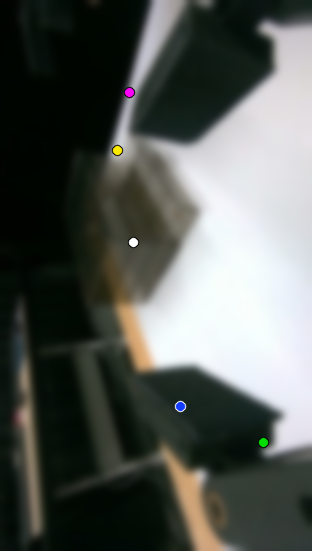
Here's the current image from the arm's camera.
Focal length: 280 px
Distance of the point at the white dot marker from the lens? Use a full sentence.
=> Looking through the camera, the point at the white dot marker is about 36 centimetres away.
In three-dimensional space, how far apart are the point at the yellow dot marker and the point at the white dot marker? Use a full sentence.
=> The real-world distance between the point at the yellow dot marker and the point at the white dot marker is approximately 34 centimetres.
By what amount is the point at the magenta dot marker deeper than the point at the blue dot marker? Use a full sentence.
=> Compared with the point at the blue dot marker, the point at the magenta dot marker is farther from the lens by 47 centimetres.
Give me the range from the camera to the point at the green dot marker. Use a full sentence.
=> The distance from the camera to the point at the green dot marker is 7 centimetres.
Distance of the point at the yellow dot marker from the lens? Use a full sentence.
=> The camera is separated from the point at the yellow dot marker by 60 centimetres.
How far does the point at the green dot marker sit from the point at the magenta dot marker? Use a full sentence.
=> The straight-line distance between the point at the magenta dot marker and the point at the green dot marker is 63 centimetres.
